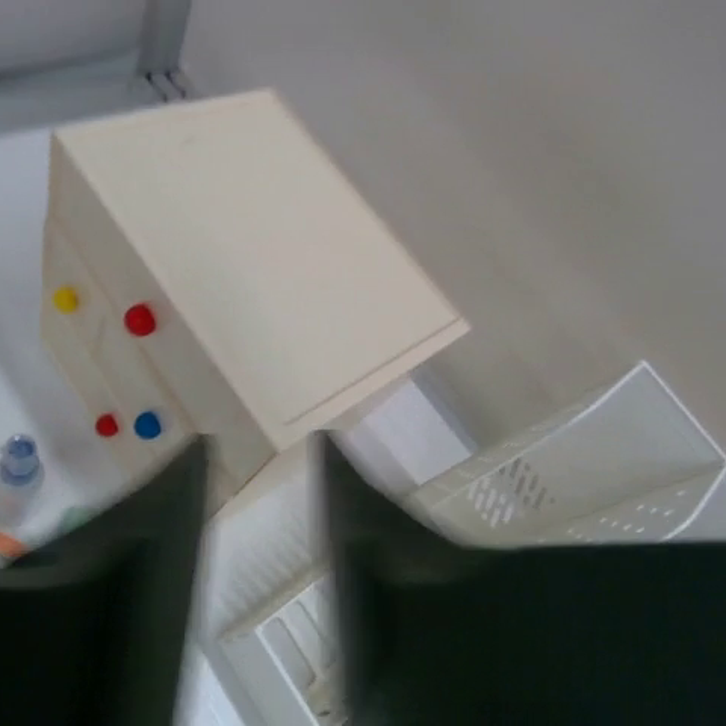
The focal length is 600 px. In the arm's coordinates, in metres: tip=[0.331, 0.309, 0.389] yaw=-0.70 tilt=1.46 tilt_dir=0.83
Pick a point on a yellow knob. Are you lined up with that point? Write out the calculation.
Yellow knob: at (64, 298)
Where the gripper would land if lowered vertically: (92, 648)
Error right in the image ≈ -0.068 m
Error up in the image ≈ 0.205 m
Image right, in the arm's axes = (cos(yaw), sin(yaw)) = (cos(-0.70), sin(-0.70)) = (0.765, -0.644)
Image up, in the arm's axes = (-sin(yaw), cos(yaw)) = (0.644, 0.765)
Move = error right × image right + error up × image up = -0.068 × (0.765, -0.644) + 0.205 × (0.644, 0.765) = (0.080, 0.201) m
Goal = tip + move = (0.331, 0.309) + (0.080, 0.201) = (0.411, 0.510) m
Distance to move = √(0.080² + 0.201²) = 0.216 m
Lined up (within 0.02 m)? 0.216 ≥ 0.02, so no
